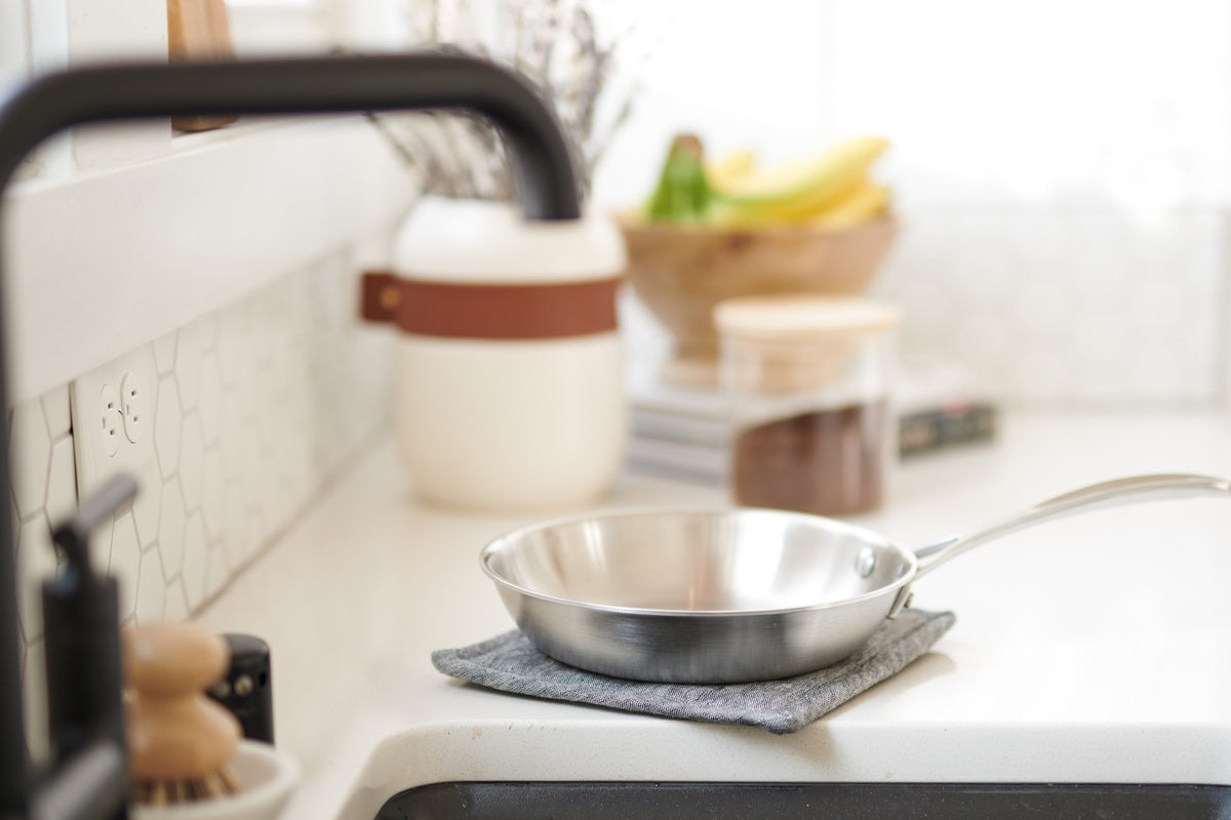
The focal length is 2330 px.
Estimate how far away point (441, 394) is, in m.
1.726
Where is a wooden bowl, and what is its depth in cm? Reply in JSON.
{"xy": [741, 271], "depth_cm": 191.9}
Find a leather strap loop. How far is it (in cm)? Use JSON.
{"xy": [491, 308], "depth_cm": 170.5}
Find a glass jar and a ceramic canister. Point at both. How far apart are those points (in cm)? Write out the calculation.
Glass jar: pixel (810, 401), depth ≈ 176.4 cm
Ceramic canister: pixel (505, 355), depth ≈ 170.6 cm
Offset across the image ≈ 23.1 cm
Depth offset = 176.4 − 170.6 = 5.8 cm
Total distance = √(offset across the image² + depth offset²) = √(23.1² + 5.8²) = 23.8 cm
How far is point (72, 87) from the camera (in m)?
1.010
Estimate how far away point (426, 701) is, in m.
1.352
